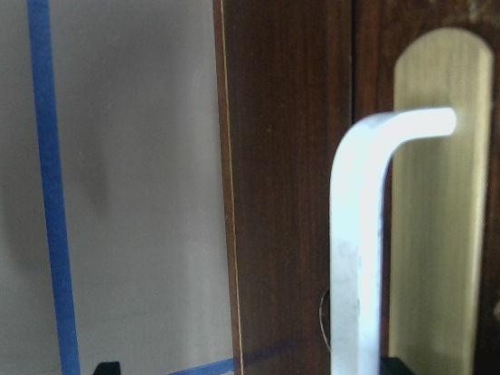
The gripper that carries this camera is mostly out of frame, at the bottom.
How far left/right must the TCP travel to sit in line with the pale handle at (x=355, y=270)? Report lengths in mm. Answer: right by 26
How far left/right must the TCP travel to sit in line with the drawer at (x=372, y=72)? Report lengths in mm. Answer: right by 41
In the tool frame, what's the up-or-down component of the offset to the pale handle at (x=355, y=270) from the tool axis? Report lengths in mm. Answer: up by 49
